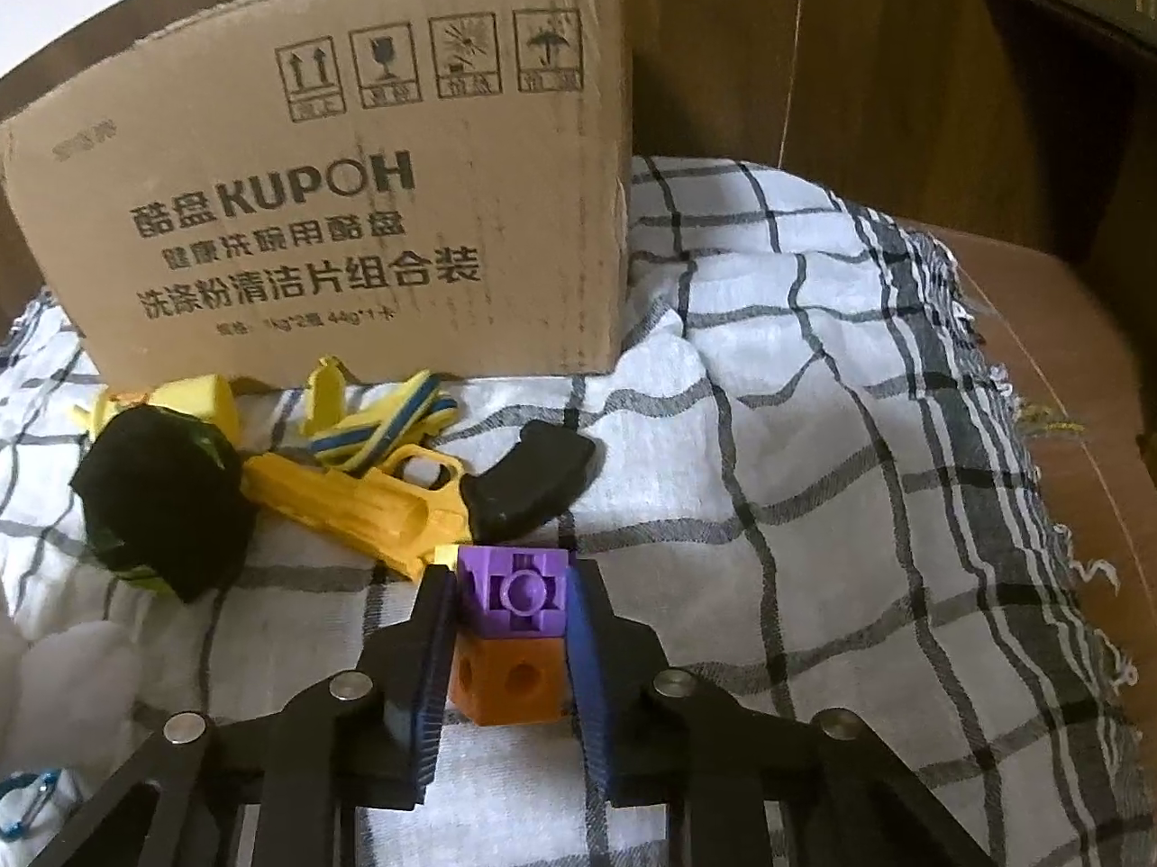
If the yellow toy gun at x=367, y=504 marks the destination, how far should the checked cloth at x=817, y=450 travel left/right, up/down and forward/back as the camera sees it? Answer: left: 149 millimeters, then down: 16 millimeters, then back: 0 millimeters
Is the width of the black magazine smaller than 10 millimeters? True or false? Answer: false
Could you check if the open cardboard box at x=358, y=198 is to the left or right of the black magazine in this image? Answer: left
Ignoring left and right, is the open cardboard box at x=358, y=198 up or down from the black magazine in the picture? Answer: up
